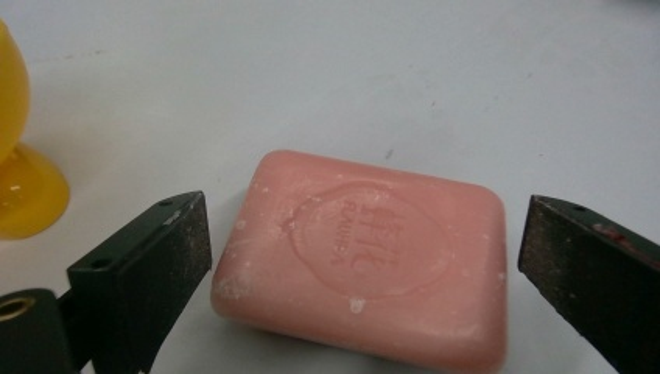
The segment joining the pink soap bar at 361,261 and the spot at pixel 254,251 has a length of 3 centimeters.
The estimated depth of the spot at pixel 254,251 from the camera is 9 centimeters.
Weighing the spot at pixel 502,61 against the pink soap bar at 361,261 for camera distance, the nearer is the pink soap bar at 361,261.
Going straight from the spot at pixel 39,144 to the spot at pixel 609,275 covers 19 centimeters.
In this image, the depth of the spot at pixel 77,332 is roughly 6 centimeters.
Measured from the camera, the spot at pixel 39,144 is 14 centimeters away.
